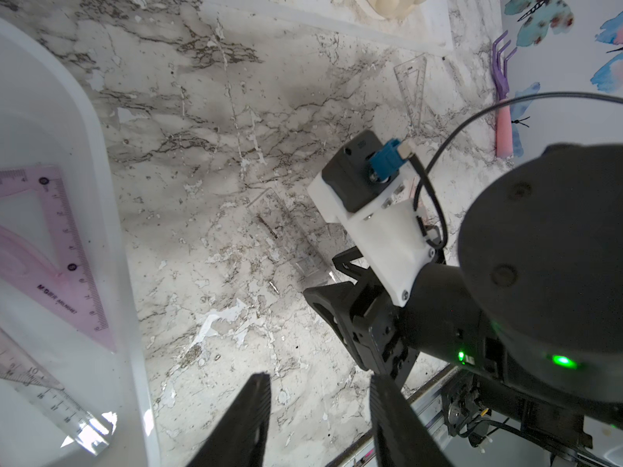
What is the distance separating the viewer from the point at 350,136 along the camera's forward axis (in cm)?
30.0

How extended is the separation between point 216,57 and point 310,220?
0.155 metres

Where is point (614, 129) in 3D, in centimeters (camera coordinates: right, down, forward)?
(54.4, -17.6, 45.6)

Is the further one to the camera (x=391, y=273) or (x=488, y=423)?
(x=488, y=423)

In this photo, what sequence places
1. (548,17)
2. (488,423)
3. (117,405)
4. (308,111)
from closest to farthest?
(117,405)
(308,111)
(488,423)
(548,17)

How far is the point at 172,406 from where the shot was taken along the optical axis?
195mm

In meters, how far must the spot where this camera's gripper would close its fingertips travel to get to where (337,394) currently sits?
0.214

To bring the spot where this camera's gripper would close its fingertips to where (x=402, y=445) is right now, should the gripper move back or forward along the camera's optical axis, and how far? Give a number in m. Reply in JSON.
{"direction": "back", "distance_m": 0.033}

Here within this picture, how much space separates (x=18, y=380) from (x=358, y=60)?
1.259 feet

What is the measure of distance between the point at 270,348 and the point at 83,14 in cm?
26.4

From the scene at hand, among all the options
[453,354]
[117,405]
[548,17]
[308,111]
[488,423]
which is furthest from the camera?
[548,17]

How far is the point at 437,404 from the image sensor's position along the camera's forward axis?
36.4 cm

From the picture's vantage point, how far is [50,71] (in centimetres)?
11.9

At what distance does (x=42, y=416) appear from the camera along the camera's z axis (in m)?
0.157

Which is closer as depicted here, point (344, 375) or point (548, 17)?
point (344, 375)

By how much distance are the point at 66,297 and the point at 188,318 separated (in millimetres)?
73

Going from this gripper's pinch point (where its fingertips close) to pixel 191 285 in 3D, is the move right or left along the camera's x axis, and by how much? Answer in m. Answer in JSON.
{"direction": "left", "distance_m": 0.096}

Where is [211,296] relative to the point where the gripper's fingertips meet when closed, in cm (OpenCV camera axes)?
(-8.3, -0.4, 11.9)

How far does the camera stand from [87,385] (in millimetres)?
170

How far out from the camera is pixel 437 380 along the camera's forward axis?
368 mm

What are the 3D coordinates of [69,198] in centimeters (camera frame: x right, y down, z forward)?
(-15.2, -2.1, 17.0)

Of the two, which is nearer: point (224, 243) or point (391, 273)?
point (391, 273)

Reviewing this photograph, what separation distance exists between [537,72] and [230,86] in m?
0.647

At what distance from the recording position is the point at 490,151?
1.597ft

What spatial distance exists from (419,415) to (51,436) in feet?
1.219

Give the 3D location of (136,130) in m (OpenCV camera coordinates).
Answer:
(-0.124, -0.068, 0.191)

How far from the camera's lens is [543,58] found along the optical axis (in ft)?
1.716
